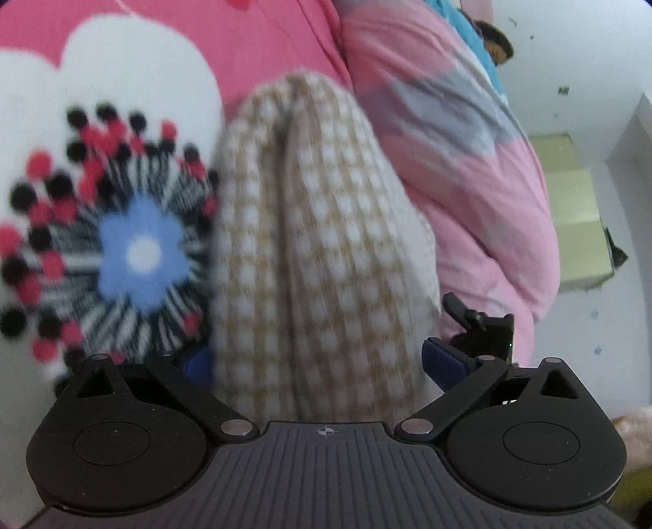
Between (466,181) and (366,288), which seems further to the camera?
(466,181)

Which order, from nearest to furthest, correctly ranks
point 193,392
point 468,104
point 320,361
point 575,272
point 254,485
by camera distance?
point 254,485, point 193,392, point 320,361, point 468,104, point 575,272

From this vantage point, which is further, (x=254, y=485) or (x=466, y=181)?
(x=466, y=181)

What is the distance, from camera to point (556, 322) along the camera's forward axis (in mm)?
1647

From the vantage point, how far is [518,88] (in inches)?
50.81

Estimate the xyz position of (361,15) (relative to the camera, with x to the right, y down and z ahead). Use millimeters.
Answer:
(52, -401, 361)

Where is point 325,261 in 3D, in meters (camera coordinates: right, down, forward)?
(-0.001, -0.002, 0.130)

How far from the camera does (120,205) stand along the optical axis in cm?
8.6

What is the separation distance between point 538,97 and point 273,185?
2013mm

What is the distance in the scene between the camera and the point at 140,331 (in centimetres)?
9.0

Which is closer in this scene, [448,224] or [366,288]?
[366,288]

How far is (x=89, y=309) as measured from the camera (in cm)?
7.2

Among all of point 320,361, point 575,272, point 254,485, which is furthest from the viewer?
point 575,272

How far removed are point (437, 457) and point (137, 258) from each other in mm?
108

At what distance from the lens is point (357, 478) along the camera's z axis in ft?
0.16

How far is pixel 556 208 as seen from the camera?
4.661ft

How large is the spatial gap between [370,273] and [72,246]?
0.12 meters

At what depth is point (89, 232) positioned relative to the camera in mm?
74

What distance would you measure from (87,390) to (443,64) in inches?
19.66

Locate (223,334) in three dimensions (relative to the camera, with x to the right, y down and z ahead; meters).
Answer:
(-0.042, 0.028, 0.116)

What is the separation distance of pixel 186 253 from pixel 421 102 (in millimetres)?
397

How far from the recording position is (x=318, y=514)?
0.128 feet

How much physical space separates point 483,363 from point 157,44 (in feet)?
0.63
